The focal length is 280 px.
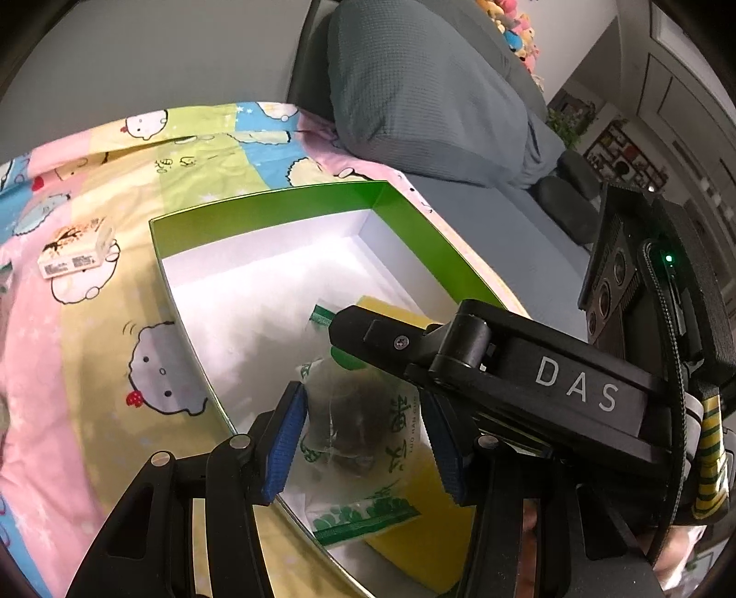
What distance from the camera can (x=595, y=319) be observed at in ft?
0.39

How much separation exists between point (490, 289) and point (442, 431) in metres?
0.15

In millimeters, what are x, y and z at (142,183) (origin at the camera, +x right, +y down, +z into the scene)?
(-260, -153, 228)

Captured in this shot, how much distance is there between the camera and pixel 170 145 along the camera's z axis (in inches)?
10.97

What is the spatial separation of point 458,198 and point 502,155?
27.3 centimetres

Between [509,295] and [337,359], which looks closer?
[337,359]

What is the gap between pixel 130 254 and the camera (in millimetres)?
180

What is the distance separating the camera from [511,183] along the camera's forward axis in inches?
36.40

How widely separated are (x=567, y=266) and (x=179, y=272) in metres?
0.92

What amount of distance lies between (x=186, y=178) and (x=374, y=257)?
0.24 metres

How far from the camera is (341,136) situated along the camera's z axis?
16.16 inches

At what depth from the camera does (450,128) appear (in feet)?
1.41

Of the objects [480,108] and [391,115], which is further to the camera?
[480,108]

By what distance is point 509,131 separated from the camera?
572 mm

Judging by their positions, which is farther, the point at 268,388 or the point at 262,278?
the point at 262,278

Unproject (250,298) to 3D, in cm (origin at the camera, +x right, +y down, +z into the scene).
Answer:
(-8.7, -1.2, 20.2)

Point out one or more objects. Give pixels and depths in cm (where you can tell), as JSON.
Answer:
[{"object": "small carton", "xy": [74, 253]}, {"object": "clear green-printed bag", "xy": [354, 428]}, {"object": "cartoon blanket", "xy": [115, 350]}, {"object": "green box", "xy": [276, 198], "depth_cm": 17.9}]

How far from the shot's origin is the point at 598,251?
0.11 metres
